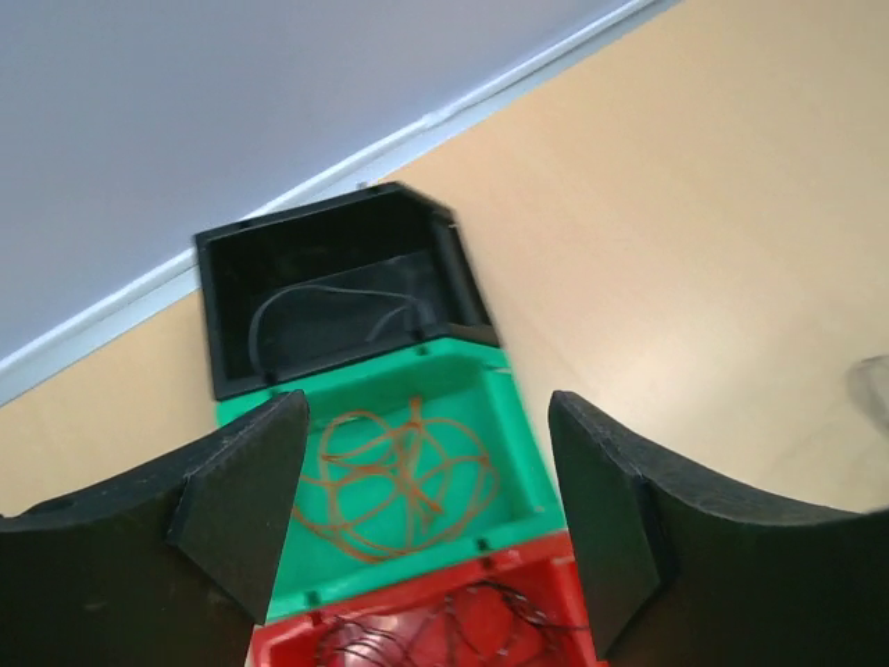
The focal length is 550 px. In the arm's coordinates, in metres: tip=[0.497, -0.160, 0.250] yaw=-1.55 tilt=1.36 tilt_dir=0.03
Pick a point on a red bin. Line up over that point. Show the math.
Red bin: pixel (292, 646)
Going straight down, the gripper lands at: (452, 523)
Error right in the image ≈ -0.077 m
Error up in the image ≈ -0.068 m
Image right, in the arm's axes = (cos(yaw), sin(yaw)) = (cos(-1.55), sin(-1.55)) = (0.021, -1.000)
Image up, in the arm's axes = (-sin(yaw), cos(yaw)) = (1.000, 0.021)
Move = error right × image right + error up × image up = -0.077 × (0.021, -1.000) + (-0.068) × (1.000, 0.021) = (-0.070, 0.076) m
Target = tip + move = (0.497, -0.160) + (-0.070, 0.076) = (0.427, -0.084) m
Length of the move = √((-0.070)² + 0.076²) = 0.103 m
Lined up before moving (within 0.02 m)? 0.103 ≥ 0.02, so no
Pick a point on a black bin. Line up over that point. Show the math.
Black bin: pixel (222, 320)
Going straight down, the gripper lands at: (452, 523)
Error right in the image ≈ -0.140 m
Error up in the image ≈ 0.111 m
Image right, in the arm's axes = (cos(yaw), sin(yaw)) = (cos(-1.55), sin(-1.55)) = (0.021, -1.000)
Image up, in the arm's axes = (-sin(yaw), cos(yaw)) = (1.000, 0.021)
Move = error right × image right + error up × image up = -0.140 × (0.021, -1.000) + 0.111 × (1.000, 0.021) = (0.108, 0.142) m
Target = tip + move = (0.497, -0.160) + (0.108, 0.142) = (0.605, -0.018) m
Length of the move = √(0.108² + 0.142²) = 0.178 m
Lined up before moving (within 0.02 m)? 0.178 ≥ 0.02, so no
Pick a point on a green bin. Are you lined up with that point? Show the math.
Green bin: pixel (514, 417)
Going straight down, the gripper lands at: (452, 523)
Error right in the image ≈ 0.040 m
Error up in the image ≈ 0.057 m
Image right, in the arm's axes = (cos(yaw), sin(yaw)) = (cos(-1.55), sin(-1.55)) = (0.021, -1.000)
Image up, in the arm's axes = (-sin(yaw), cos(yaw)) = (1.000, 0.021)
Move = error right × image right + error up × image up = 0.040 × (0.021, -1.000) + 0.057 × (1.000, 0.021) = (0.058, -0.039) m
Target = tip + move = (0.497, -0.160) + (0.058, -0.039) = (0.555, -0.199) m
Length of the move = √(0.058² + (-0.039)²) = 0.070 m
Lined up (within 0.02 m)? 0.070 ≥ 0.02, so no
